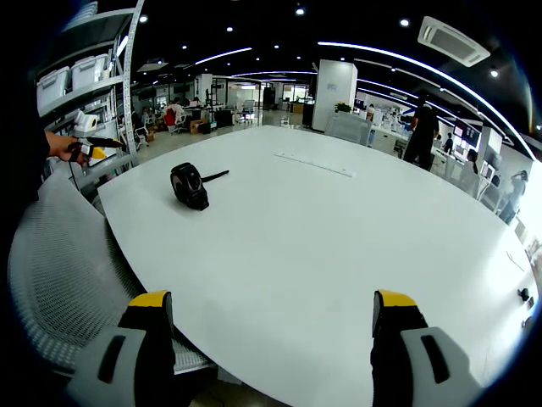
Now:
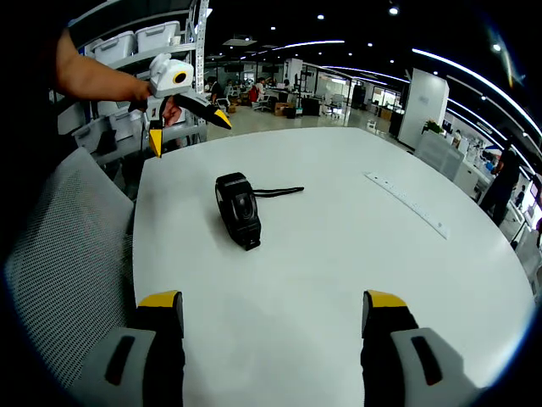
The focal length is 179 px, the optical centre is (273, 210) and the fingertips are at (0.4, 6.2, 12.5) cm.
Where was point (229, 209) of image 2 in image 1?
[185, 184]
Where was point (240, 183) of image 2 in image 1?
[189, 166]
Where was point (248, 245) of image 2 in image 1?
[202, 206]
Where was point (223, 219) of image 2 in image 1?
[178, 198]
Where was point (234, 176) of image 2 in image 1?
[184, 164]
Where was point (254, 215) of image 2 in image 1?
[201, 187]
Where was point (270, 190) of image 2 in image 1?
[204, 177]
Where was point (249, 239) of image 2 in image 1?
[202, 201]
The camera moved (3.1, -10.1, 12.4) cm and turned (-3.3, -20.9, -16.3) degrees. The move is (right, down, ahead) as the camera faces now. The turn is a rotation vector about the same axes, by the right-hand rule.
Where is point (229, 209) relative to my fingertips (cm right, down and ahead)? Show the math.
Same point in image 1: (185, 184)
Lens distortion: too large to triangulate
Depth ≈ 23.1 cm
Right of the camera ≈ -5.9 cm
Down from the camera ≈ -0.1 cm
From the fingertips = (right, down, depth) − fingertips = (-5.9, -0.1, 23.1) − (0.4, 6.2, 12.5) = (-6.3, -6.3, 10.6) cm
Would the fingertips close on that exact spot? no
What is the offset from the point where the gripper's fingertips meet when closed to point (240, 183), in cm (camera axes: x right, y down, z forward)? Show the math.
Same point in image 1: (189, 166)
Lens distortion: too large to triangulate
Depth ≈ 23.3 cm
Right of the camera ≈ -4.5 cm
Down from the camera ≈ -3.6 cm
From the fingertips = (right, down, depth) − fingertips = (-4.5, -3.6, 23.3) − (0.4, 6.2, 12.5) = (-4.9, -9.8, 10.8) cm
Would the fingertips close on that exact spot? no
